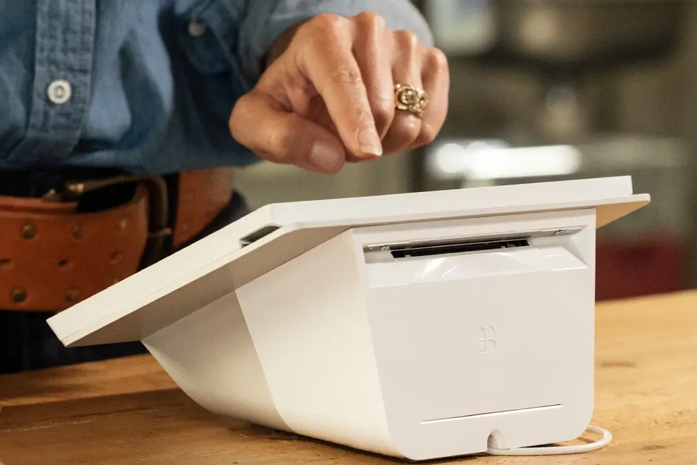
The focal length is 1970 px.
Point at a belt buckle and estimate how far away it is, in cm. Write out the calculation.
Position in the image: (155, 207)
Edge pixels: (66, 181), (172, 232)
Size in the image = √((172 − 66)² + (232 − 181)²) = 118 px
Real size ≈ 5.5 cm
Depth = focal length × real size ÷ size in the image = 1970 × 5.5 ÷ 118 = 91.8 cm
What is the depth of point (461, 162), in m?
2.30
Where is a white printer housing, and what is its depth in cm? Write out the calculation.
Position in the image: (382, 315)
Edge pixels: (58, 331), (592, 307)
Size in the image = √((592 − 58)² + (331 − 307)²) = 535 px
Real size ≈ 20.0 cm
Depth = focal length × real size ÷ size in the image = 1970 × 20.0 ÷ 535 = 73.6 cm
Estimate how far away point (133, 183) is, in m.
0.92
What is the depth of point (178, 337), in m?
0.79
